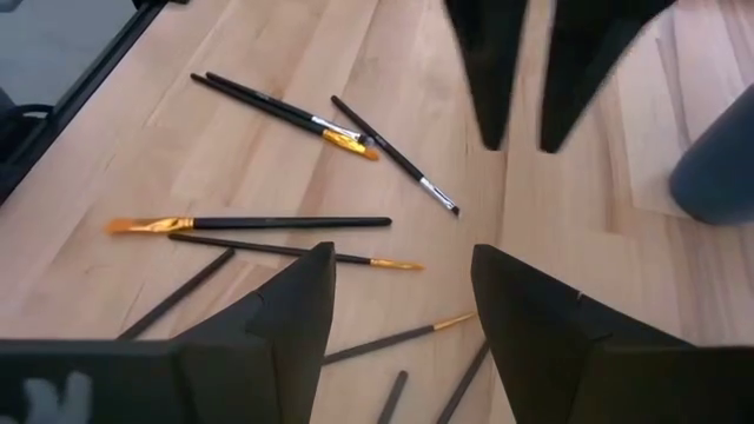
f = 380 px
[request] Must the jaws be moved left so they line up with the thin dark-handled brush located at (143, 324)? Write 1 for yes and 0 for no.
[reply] 1
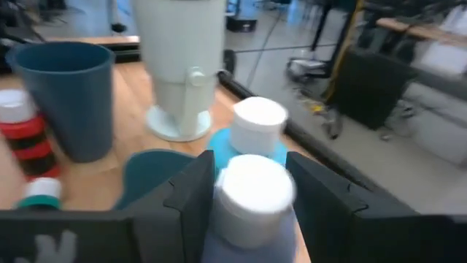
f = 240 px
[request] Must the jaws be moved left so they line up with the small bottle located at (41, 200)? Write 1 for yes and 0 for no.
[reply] 1
